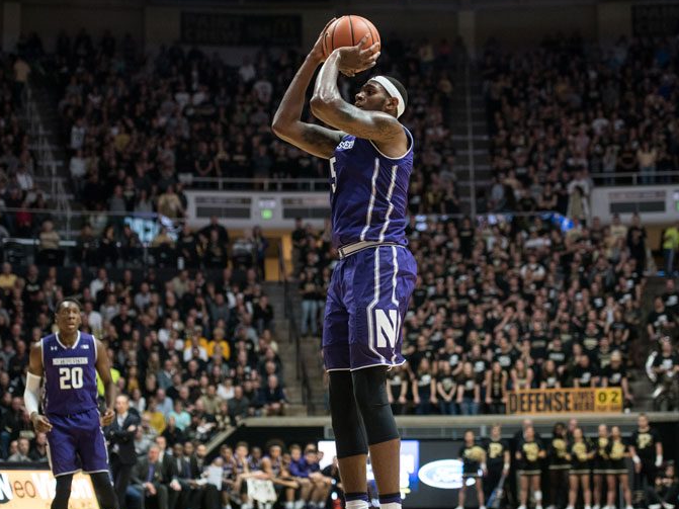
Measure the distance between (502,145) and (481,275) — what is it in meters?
7.09

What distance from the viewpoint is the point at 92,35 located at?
117ft

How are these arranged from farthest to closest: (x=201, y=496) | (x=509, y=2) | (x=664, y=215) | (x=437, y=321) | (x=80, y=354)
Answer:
(x=509, y=2)
(x=664, y=215)
(x=437, y=321)
(x=201, y=496)
(x=80, y=354)

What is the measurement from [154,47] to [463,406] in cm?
1763

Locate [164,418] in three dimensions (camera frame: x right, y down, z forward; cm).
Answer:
(-322, 301, 2152)

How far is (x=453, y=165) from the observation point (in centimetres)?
3331

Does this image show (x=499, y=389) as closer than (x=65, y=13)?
Yes

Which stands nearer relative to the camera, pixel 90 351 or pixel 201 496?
pixel 90 351

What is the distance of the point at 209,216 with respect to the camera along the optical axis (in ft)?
103

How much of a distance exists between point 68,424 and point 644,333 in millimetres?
18125

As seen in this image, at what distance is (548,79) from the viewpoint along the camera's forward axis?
34.5 m

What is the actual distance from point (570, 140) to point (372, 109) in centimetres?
2669

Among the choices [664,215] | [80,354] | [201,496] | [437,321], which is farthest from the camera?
[664,215]

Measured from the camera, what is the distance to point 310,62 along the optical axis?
6.59 m

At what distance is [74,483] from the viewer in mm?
17252

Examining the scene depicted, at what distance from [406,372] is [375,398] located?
701 inches

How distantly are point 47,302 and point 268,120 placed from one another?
1197cm

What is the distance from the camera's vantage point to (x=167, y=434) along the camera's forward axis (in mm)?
21006

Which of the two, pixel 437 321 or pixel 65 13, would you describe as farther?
pixel 65 13

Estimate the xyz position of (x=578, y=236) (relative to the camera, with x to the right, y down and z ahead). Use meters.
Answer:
(5.77, -0.44, 28.18)

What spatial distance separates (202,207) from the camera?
31460 millimetres

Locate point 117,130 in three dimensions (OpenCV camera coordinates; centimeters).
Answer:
(-594, -334, 3147)

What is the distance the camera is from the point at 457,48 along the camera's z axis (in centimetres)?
3676
